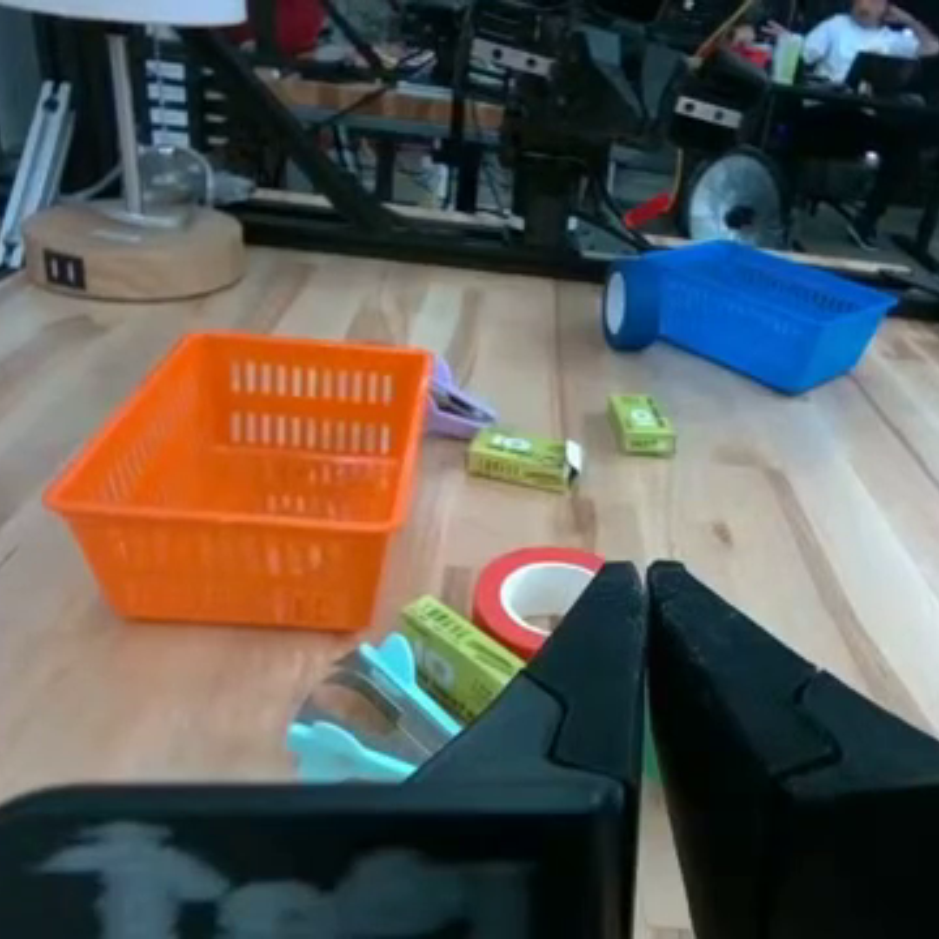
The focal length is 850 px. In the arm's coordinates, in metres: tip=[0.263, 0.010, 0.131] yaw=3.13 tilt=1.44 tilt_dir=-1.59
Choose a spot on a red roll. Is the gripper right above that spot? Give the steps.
Red roll: pixel (530, 598)
Spot straight below the gripper: below the picture
Gap right in the picture: about -0.019 m
Gap up in the picture: about 0.176 m
Picture right, in the arm's axes = (cos(yaw), sin(yaw)) = (cos(3.13), sin(3.13)) = (-1.000, 0.012)
Picture up, in the arm's axes = (-sin(yaw), cos(yaw)) = (-0.012, -1.000)
Move = gap right * picture right + gap up * picture up = -0.019 * (-1.000, 0.012) + 0.176 * (-0.012, -1.000) = (0.017, -0.176) m
Goal = tip + move = (0.263, 0.010) + (0.017, -0.176) = (0.280, -0.166) m
Distance to move = sqrt(0.017^2 + (-0.176)^2) = 0.177 m
Lined up (within 0.02 m)? 0.177 >= 0.02, so no
